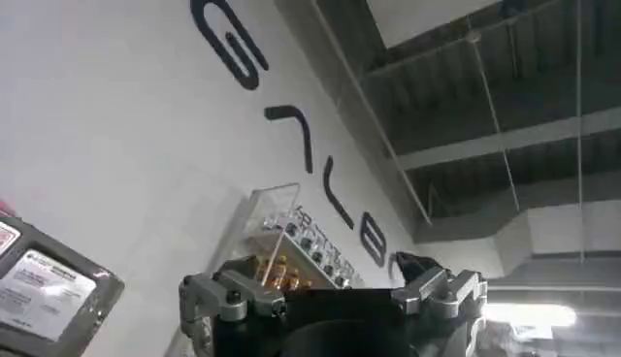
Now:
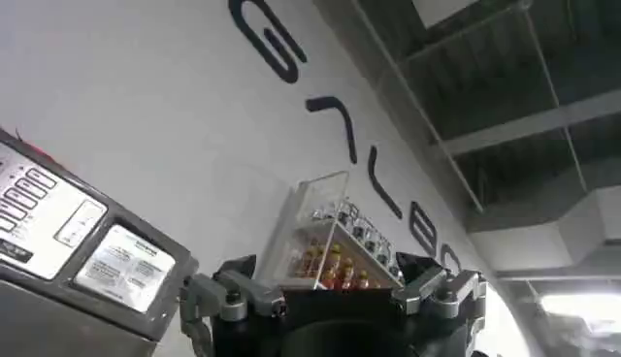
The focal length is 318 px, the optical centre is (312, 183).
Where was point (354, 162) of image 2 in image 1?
[310, 172]
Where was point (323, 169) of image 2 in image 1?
[277, 178]
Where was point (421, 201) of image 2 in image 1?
[373, 212]
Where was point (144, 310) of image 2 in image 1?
[56, 338]
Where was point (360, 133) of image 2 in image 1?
[317, 143]
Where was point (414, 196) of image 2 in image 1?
[367, 207]
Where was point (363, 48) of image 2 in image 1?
[326, 59]
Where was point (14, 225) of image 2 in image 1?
out of view
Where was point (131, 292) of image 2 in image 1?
[42, 319]
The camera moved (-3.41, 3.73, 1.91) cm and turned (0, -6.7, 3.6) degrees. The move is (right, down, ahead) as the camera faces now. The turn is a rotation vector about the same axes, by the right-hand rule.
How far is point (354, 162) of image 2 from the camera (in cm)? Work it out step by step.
Same point in image 1: (310, 172)
Lens distortion: small
Corrected for the turn = (310, 172) rotated by (0, 6.7, -3.6) degrees = (347, 171)
Shift in y = 171 − 162 = 9 px, too small to triangulate
Estimated depth ≈ 129.1 cm
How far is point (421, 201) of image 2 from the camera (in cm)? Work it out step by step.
Same point in image 1: (373, 212)
Lens distortion: small
Corrected for the turn = (373, 212) rotated by (0, 6.7, -3.6) degrees = (414, 208)
Shift in x = 414 − 421 = -7 px, too small to triangulate
Estimated depth ≈ 163.5 cm
